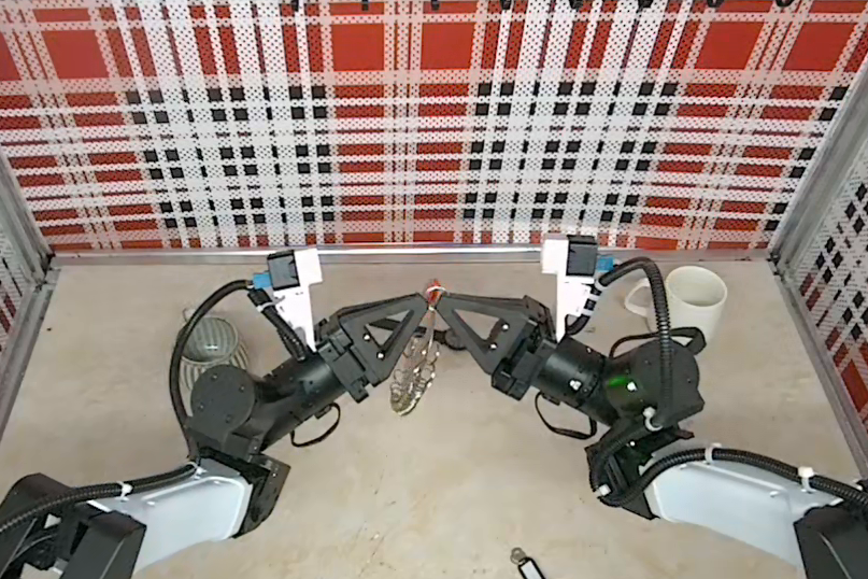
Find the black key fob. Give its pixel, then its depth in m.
(527, 567), 0.909 m
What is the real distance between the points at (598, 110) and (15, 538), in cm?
92.5
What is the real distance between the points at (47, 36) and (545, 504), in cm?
85.9
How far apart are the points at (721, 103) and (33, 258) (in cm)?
105.4
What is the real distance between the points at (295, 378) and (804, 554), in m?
0.415
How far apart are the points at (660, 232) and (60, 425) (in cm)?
95.0
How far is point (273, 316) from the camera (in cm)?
70.3
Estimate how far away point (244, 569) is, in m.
0.915
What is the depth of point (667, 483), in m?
0.647
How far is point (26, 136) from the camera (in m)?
1.120
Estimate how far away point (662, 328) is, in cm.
57.9
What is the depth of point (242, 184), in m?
1.215
